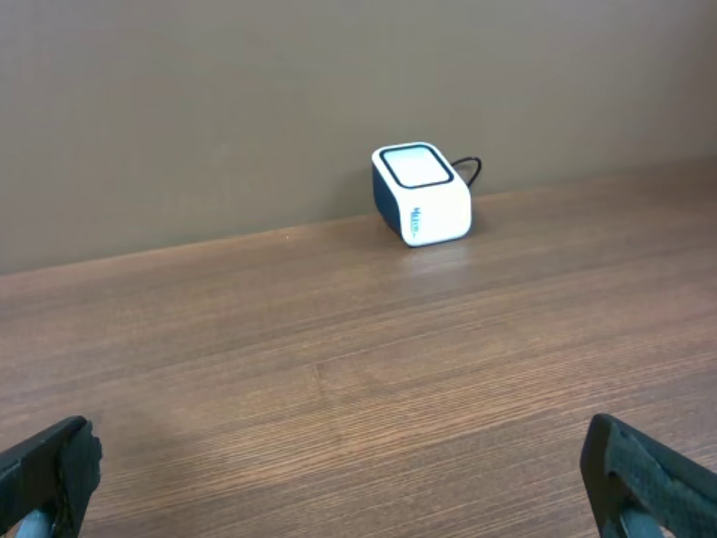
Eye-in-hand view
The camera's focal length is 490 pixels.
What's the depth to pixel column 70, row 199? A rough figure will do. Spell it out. twenty-two inches
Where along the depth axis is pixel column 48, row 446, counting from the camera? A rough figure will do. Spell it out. three inches
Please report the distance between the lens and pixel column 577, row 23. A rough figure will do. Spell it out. twenty-five inches
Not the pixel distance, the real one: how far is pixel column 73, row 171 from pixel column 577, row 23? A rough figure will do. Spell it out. twenty-six inches
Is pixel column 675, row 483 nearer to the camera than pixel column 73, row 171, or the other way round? pixel column 675, row 483
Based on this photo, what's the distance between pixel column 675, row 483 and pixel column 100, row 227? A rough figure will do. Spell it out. twenty-five inches
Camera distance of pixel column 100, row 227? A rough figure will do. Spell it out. twenty-three inches
